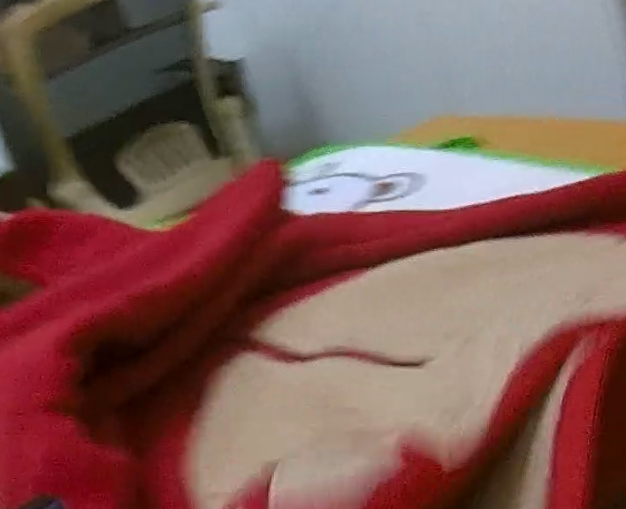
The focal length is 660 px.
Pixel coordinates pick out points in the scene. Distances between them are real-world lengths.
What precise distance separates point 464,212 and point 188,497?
0.209 m

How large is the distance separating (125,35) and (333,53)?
453 millimetres

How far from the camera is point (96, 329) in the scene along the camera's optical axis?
0.290 meters

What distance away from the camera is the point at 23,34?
1.073m

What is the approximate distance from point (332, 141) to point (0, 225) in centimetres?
118.7

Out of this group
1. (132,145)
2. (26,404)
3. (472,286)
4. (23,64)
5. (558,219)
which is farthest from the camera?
(132,145)

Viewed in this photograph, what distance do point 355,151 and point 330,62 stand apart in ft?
2.738

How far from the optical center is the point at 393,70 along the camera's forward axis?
51.13 inches

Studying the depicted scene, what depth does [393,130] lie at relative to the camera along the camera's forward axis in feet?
4.611

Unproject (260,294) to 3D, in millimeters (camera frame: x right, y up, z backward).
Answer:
(-29, -22, -368)

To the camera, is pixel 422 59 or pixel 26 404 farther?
pixel 422 59

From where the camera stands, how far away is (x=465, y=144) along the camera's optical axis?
58.3cm

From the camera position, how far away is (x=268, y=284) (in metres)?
0.371

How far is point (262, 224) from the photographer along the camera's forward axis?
14.62 inches

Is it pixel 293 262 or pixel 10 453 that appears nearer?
pixel 10 453

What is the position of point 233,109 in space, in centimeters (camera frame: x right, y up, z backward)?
(-17.4, 32.9, -146.7)

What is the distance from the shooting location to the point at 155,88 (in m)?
1.374

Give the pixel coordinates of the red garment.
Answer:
[361, 376]
